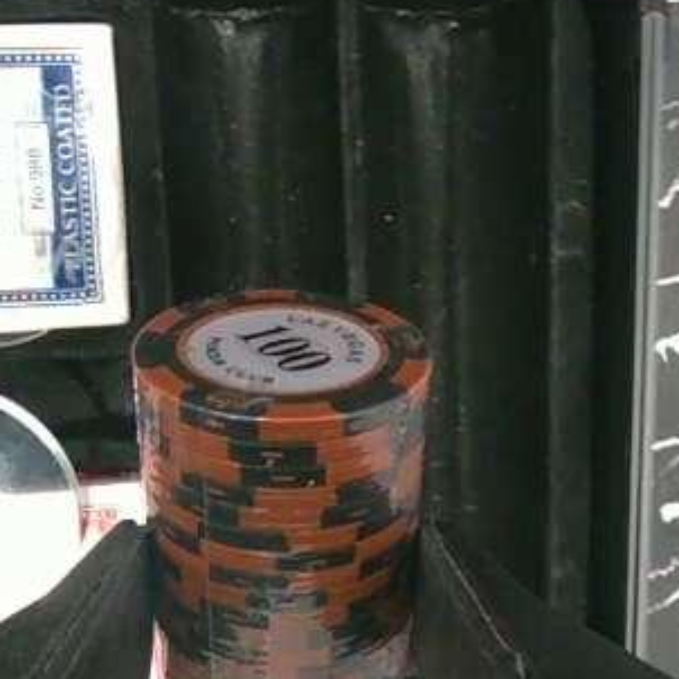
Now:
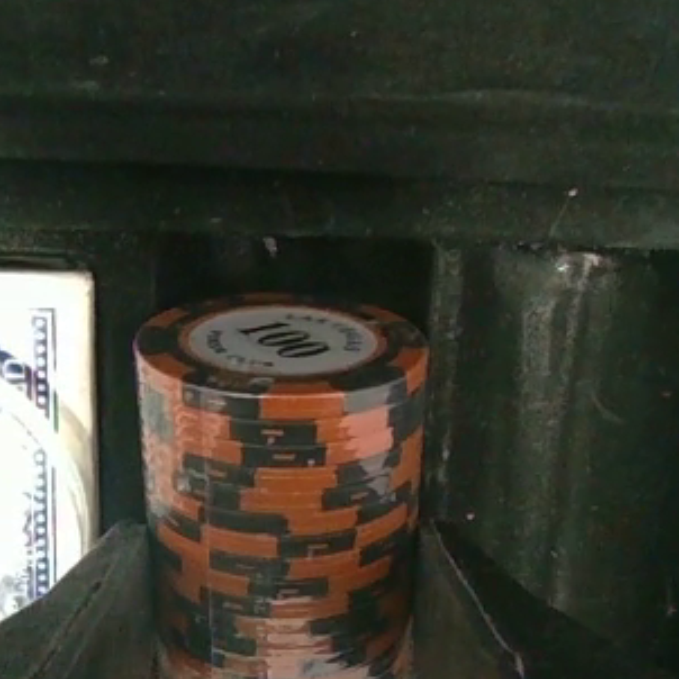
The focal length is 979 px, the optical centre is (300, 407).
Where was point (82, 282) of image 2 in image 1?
[104, 29]
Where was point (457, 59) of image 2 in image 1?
out of view
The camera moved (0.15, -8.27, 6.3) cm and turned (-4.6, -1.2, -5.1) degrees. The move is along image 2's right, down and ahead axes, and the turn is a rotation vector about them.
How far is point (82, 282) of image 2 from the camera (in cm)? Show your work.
Match in image 1: (104, 29)
Lens distortion: small
With the camera's turn undone = (104, 29) rotated by (4.6, 1.2, 5.1) degrees = (158, -79)
Disparity in y = -79 - 282 = -361 px
Pixels from centre = -79 - 407 = -486 px
Depth = (focal length · move down - pixels from centre · move ahead) / disparity = (979 · (-8.27) - (-486) · 6.3) / (-361) = (-8096.33 - (-3061.8)) / (-361) = -5034.53 / (-361) = 13.9 cm
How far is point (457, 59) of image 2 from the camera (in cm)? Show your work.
Match in image 1: out of view, so can't triangulate
Depth ≈ 10.3 cm
